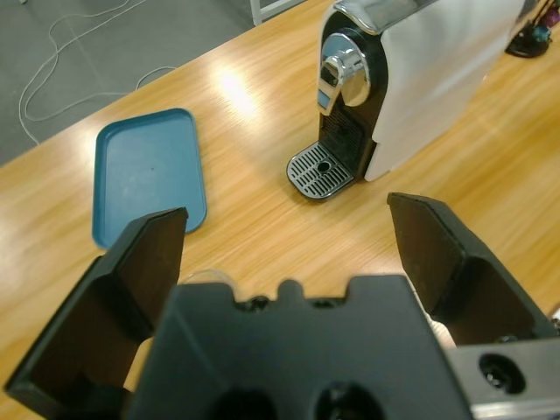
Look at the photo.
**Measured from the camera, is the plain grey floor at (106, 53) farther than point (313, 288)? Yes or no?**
yes

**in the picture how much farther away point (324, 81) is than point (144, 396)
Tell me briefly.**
About 20.8 cm further away.

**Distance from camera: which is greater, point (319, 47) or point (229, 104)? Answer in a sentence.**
The more distant is point (229, 104).

